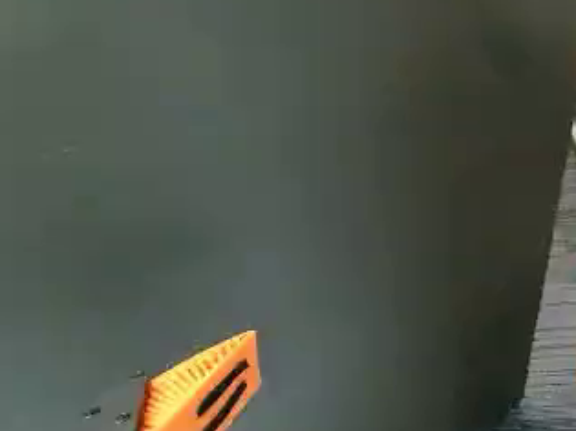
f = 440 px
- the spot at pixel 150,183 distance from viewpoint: 0.384 m
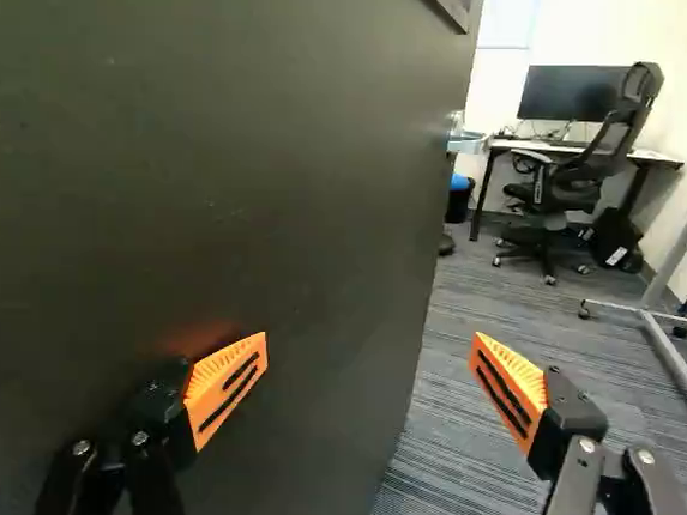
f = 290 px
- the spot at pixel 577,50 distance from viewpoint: 2.125 m
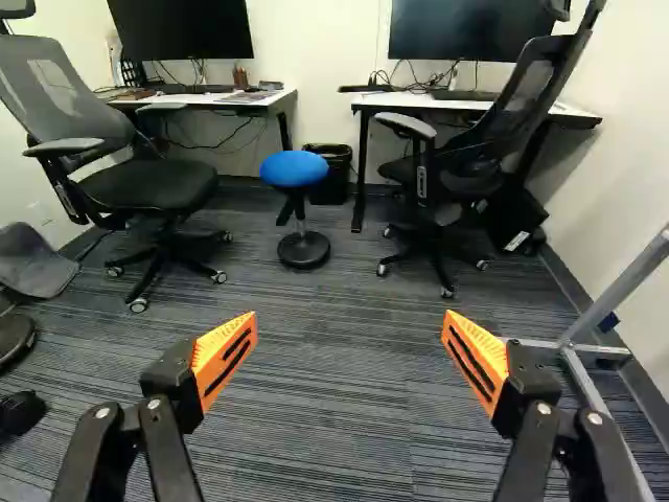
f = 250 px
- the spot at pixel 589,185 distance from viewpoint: 1.239 m
